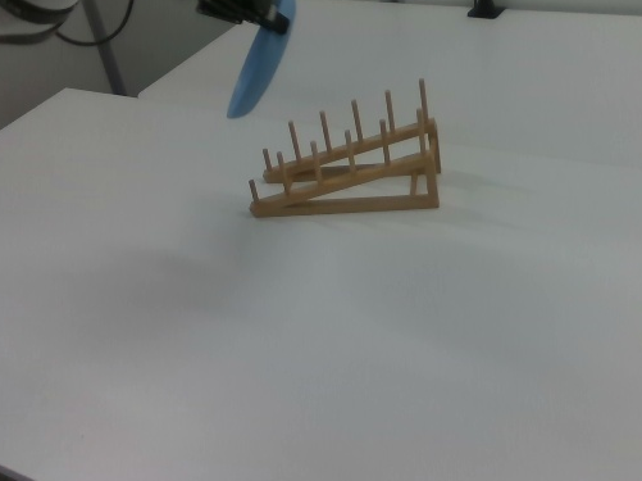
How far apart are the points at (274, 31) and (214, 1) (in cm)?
8.6
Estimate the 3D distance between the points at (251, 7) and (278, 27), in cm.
4.8
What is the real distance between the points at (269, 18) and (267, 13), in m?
0.010
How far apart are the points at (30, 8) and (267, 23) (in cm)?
28.5
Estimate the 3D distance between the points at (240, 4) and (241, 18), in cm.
4.8
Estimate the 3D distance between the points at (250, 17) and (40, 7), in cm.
26.0
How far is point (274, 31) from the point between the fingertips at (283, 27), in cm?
1.4
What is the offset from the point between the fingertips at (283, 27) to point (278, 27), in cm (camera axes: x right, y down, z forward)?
-0.5, 0.3, -1.6
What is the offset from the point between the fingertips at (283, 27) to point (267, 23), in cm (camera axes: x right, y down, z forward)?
-1.8, -0.1, -2.2
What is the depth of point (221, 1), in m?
0.934
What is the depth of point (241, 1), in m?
0.924
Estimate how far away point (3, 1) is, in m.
0.763
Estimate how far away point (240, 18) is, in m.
0.968
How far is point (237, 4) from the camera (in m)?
0.923
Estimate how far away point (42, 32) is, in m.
0.809
